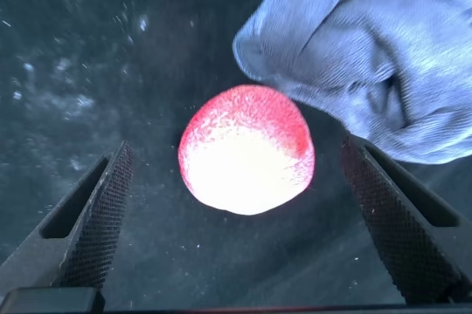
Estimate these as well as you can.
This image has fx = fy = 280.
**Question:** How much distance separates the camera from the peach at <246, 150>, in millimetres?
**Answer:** 122 millimetres.

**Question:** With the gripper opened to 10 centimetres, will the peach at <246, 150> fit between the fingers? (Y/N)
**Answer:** Y.

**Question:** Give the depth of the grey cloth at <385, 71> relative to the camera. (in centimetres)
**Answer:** 13.0 centimetres.

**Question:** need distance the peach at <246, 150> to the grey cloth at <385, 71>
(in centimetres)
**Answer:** 7.6 centimetres.

